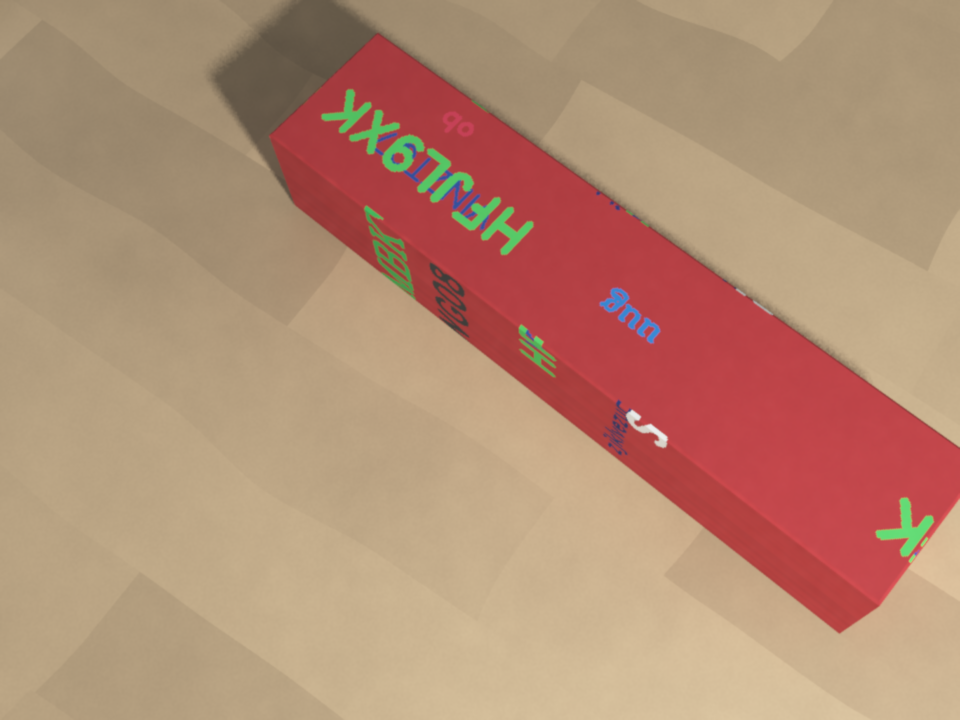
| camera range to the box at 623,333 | 283 mm. |
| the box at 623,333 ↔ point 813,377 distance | 45 mm. |
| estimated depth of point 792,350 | 280 mm. |
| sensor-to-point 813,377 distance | 277 mm. |
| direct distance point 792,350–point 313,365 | 126 mm. |
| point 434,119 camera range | 307 mm. |
